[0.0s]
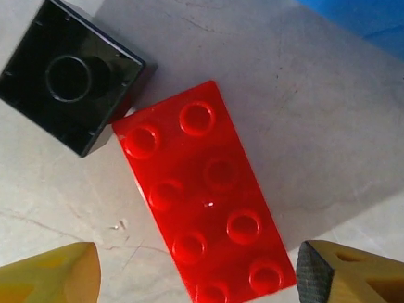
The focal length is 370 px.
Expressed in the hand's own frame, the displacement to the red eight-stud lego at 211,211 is 4 mm right, 7 mm up and 12 mm forward.
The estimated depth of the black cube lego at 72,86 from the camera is 99 mm.
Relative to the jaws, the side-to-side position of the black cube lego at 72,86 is 34 mm left.
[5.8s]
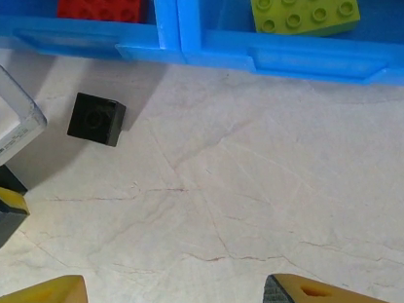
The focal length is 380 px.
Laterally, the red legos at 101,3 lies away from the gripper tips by 51 mm left.
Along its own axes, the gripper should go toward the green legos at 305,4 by 86 mm right and 49 mm up.
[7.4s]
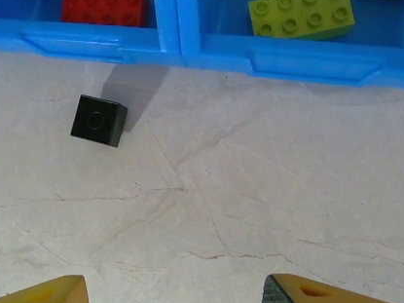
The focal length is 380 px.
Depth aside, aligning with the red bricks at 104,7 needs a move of 51 mm left and 43 mm up.
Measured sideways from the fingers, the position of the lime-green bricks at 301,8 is 86 mm right.
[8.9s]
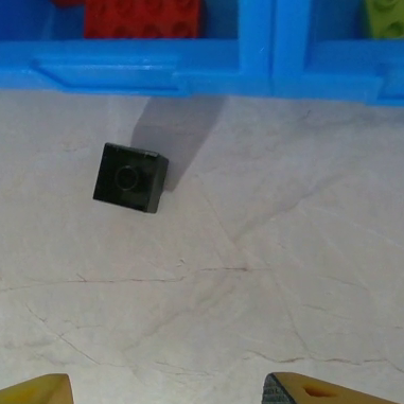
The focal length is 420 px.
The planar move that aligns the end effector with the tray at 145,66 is 9 mm left and 60 mm up.
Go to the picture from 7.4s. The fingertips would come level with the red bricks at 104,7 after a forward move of 232 mm.
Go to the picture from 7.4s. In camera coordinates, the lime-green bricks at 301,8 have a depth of 255 mm.
